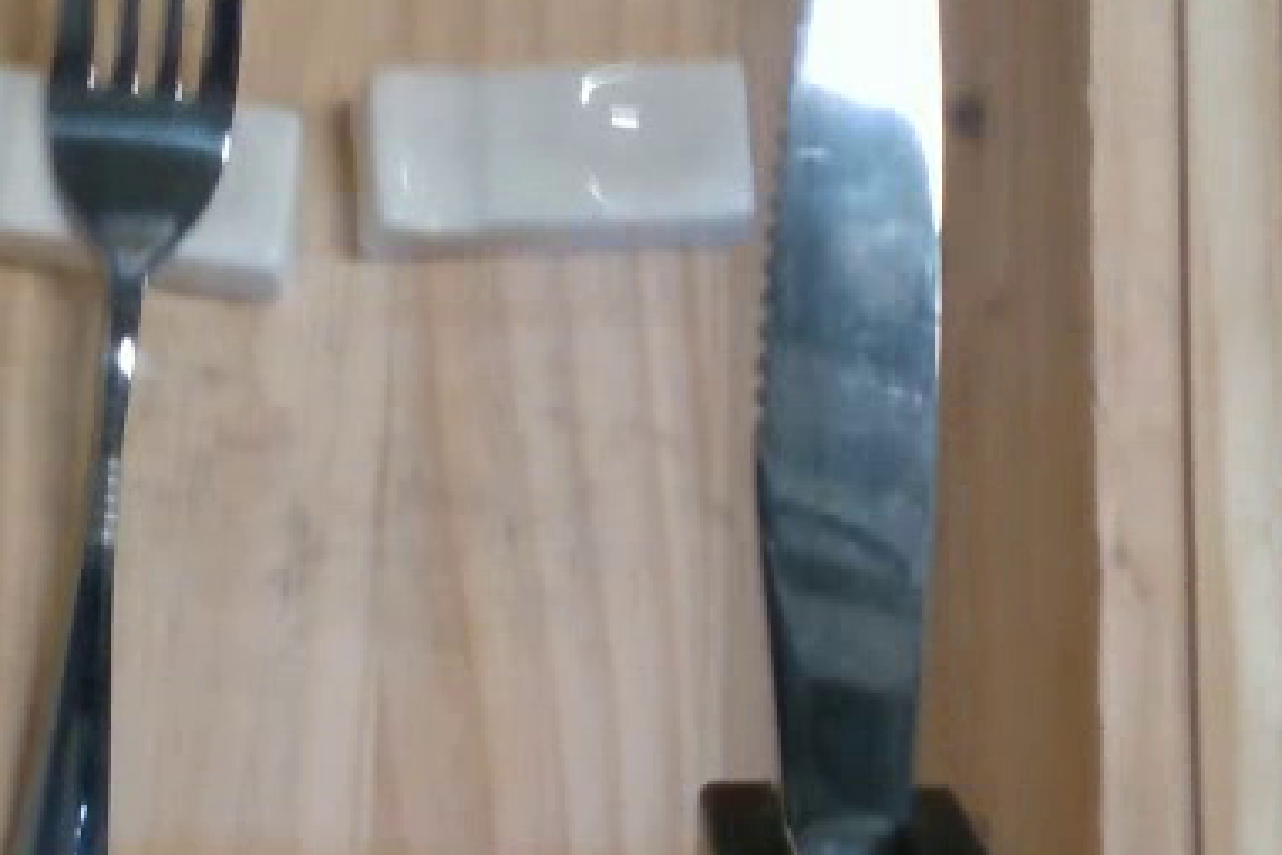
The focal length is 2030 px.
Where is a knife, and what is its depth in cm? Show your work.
Location: (856, 230)
Edges: (765, 333), (937, 340)
Span in the image = sqrt((937 - 765)^2 + (340 - 333)^2) = 172 px
True span ≈ 1.4 cm
Depth = focal length * true span / span in the image = 2030 * 1.4 / 172 = 16.5 cm
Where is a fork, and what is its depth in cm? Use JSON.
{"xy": [139, 139], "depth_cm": 36.7}
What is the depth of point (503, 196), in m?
0.380
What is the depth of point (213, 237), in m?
0.372
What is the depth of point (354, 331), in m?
0.387
